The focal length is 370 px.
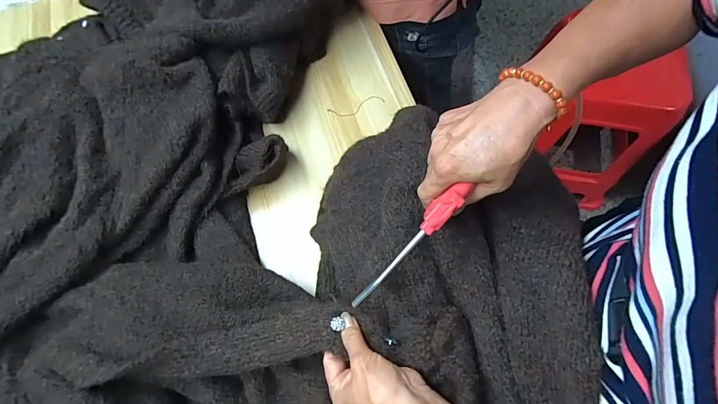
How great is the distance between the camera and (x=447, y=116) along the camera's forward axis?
13.54 inches

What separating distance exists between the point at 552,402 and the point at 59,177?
625 mm

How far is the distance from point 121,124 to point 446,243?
0.466m

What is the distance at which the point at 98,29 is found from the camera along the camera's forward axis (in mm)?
565

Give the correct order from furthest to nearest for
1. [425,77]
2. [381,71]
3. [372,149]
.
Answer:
[425,77] > [381,71] > [372,149]

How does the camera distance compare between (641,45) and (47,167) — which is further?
(47,167)

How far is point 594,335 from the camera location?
299 millimetres

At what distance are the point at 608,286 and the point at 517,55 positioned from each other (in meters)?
1.470

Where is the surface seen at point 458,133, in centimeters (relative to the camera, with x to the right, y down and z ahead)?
(8.7, -6.0, 32.2)

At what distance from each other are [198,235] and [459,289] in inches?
14.33

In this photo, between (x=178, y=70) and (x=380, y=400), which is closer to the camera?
(x=380, y=400)

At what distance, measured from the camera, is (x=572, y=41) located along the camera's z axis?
0.300 m

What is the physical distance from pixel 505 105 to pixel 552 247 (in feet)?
0.478

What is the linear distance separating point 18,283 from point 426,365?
1.620 feet

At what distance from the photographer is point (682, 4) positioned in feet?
0.939

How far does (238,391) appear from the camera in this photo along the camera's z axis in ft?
1.500

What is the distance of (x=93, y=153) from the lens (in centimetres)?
49.2

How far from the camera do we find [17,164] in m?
0.465

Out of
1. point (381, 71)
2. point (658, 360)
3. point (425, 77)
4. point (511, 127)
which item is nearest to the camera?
point (658, 360)

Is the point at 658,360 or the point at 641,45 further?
the point at 641,45

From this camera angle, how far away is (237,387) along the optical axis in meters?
0.458

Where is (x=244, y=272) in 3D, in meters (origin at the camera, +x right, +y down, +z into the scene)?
(-0.149, 0.091, 0.474)

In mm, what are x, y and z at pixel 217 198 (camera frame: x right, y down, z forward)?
(-208, -6, 538)
